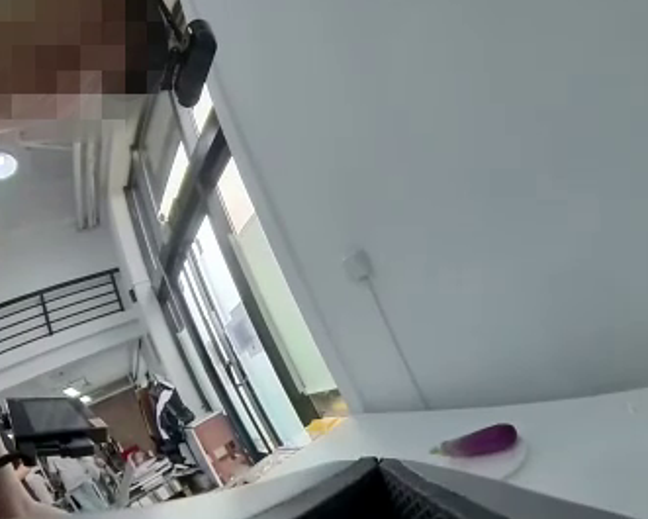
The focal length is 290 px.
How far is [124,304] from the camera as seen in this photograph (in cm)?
398.7

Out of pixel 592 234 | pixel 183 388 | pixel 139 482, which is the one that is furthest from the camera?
pixel 183 388

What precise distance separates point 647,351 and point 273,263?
1797mm

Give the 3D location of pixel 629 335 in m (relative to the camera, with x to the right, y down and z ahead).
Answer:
(0.627, 0.130, 0.402)

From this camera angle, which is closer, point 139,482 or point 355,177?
point 355,177

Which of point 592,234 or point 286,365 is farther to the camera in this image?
point 286,365

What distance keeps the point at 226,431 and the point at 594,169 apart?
137.70 inches

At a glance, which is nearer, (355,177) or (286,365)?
(355,177)

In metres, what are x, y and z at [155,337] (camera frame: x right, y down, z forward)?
(-2.143, 0.900, 3.500)

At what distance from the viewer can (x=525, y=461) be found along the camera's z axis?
33.0 centimetres

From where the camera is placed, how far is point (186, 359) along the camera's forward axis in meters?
3.53

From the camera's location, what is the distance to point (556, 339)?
0.52m

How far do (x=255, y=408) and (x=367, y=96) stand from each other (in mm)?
2397

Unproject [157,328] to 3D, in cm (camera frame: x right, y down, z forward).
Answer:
(-213.3, 79.0, 356.1)

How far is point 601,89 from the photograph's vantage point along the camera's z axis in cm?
40.7

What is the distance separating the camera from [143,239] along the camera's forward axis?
374.3 cm

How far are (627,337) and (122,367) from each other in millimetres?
5136

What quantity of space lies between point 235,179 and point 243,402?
183.1cm

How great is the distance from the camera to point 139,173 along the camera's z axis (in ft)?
11.94

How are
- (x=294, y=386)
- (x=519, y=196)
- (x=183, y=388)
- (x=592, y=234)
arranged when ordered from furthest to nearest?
1. (x=183, y=388)
2. (x=294, y=386)
3. (x=519, y=196)
4. (x=592, y=234)

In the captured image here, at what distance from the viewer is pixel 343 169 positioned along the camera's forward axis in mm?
924

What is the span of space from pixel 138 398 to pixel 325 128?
412.7 centimetres

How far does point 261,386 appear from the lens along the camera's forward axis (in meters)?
2.26
